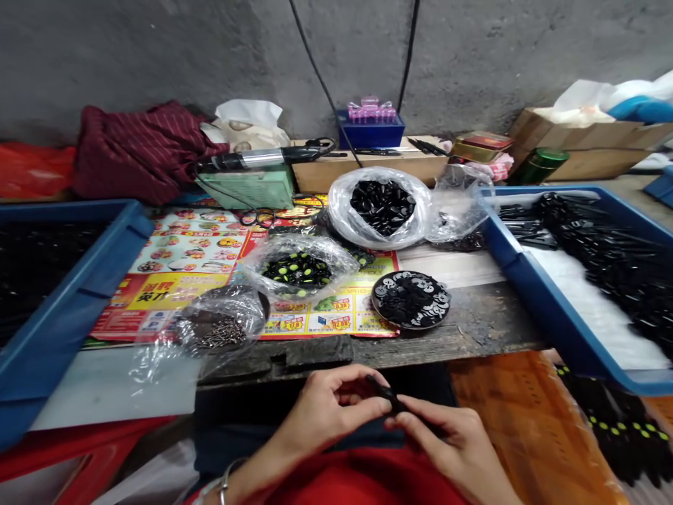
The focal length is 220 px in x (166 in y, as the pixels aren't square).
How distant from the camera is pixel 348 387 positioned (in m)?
0.266

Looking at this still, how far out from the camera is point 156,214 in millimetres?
498

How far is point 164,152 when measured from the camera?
389mm

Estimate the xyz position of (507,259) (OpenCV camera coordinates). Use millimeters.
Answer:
(287, 15, 338)

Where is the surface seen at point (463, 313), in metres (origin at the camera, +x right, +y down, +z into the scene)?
(0.198, 0.125, 0.323)

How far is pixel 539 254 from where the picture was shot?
14.64 inches

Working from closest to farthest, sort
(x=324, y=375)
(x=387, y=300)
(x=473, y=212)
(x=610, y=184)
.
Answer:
1. (x=324, y=375)
2. (x=387, y=300)
3. (x=473, y=212)
4. (x=610, y=184)

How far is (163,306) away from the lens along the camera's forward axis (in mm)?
370

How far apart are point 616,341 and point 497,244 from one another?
0.778 ft

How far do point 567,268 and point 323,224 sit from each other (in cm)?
45.9

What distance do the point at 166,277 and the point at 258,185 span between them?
0.860 feet

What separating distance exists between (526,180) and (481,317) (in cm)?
45.9

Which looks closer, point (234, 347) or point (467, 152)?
point (234, 347)

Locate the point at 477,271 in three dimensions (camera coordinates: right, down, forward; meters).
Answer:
(0.256, 0.047, 0.372)

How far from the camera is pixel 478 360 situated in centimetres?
56.9

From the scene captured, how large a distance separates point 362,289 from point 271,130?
18.08 inches

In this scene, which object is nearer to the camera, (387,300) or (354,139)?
(387,300)

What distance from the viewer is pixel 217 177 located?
429mm

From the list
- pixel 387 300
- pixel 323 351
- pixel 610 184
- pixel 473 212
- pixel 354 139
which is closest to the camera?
pixel 323 351

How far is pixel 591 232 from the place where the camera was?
337 mm

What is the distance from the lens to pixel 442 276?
14.66 inches

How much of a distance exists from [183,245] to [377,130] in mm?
477

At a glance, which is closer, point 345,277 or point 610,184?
point 345,277
